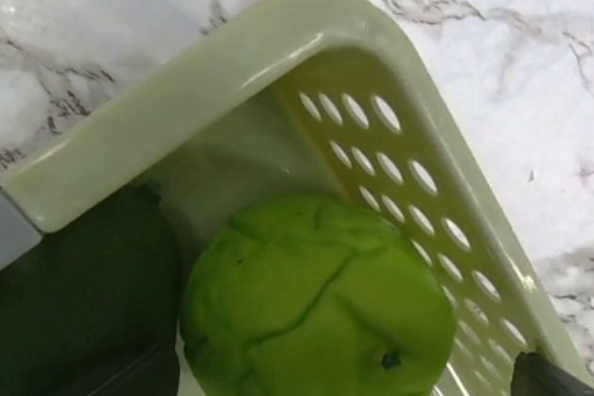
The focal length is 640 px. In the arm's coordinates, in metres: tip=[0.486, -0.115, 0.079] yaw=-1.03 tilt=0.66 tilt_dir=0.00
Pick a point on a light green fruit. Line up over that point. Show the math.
Light green fruit: pixel (319, 324)
Going straight down, the gripper lands at: (338, 368)
Gap right in the image ≈ -0.007 m
Gap up in the image ≈ 0.014 m
Image right, in the arm's axes = (cos(yaw), sin(yaw)) = (cos(-1.03), sin(-1.03)) = (0.515, -0.857)
Image up, in the arm's axes = (-sin(yaw), cos(yaw)) = (0.857, 0.515)
Move = gap right × image right + gap up × image up = -0.007 × (0.515, -0.857) + 0.014 × (0.857, 0.515) = (0.008, 0.013) m
New position = tip + move = (0.486, -0.115) + (0.008, 0.013) = (0.494, -0.102) m
Length of the move = √(0.008² + 0.013²) = 0.015 m
Lined up to begin with (within 0.02 m)? 0.015 < 0.02, so yes
